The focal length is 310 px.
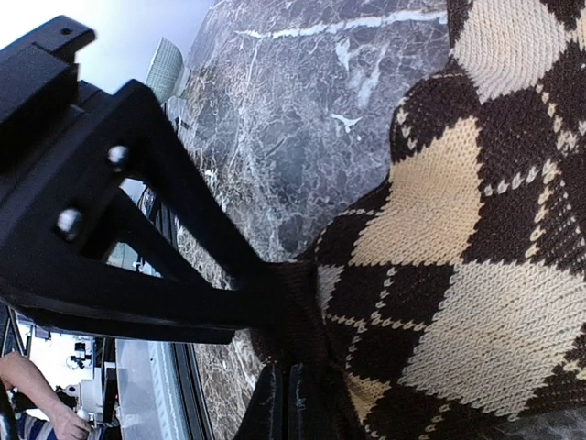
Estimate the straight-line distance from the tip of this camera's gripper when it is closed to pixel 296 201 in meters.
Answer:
0.07

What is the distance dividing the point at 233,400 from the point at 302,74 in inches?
6.78

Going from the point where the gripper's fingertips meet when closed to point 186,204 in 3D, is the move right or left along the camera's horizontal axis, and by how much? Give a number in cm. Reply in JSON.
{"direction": "left", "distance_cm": 2.8}

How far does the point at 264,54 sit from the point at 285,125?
79 millimetres

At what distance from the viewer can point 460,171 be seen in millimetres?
61

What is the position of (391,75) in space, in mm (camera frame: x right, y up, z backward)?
(37, 51, -97)

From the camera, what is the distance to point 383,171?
0.313 feet

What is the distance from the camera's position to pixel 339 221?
96mm

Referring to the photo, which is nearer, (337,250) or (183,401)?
(337,250)

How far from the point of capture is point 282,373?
8.6cm

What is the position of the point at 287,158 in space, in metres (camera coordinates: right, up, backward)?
(0.002, 0.029, -0.144)

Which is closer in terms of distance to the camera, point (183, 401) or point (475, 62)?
point (475, 62)

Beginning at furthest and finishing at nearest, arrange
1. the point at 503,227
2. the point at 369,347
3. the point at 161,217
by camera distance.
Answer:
the point at 161,217 > the point at 369,347 > the point at 503,227

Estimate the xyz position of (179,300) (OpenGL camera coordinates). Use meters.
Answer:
(-0.025, -0.019, -0.072)

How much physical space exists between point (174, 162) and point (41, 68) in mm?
43

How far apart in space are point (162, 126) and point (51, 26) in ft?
0.14

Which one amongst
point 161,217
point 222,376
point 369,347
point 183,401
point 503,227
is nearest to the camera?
point 503,227

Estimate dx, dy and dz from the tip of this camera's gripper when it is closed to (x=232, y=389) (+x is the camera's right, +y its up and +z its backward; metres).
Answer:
(-0.028, -0.038, -0.056)

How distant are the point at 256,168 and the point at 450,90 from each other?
0.392 feet

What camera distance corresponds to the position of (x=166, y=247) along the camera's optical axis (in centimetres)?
12.2

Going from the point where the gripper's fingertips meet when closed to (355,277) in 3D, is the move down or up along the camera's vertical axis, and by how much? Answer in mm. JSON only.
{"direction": "up", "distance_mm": 36}

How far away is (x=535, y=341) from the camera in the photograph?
0.04 meters

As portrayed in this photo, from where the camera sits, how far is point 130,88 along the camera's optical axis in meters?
0.07

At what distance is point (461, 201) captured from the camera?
0.204 feet

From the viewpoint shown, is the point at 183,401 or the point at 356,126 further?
the point at 183,401

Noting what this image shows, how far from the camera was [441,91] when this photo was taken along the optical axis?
62 millimetres

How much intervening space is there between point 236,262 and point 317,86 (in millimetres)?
90
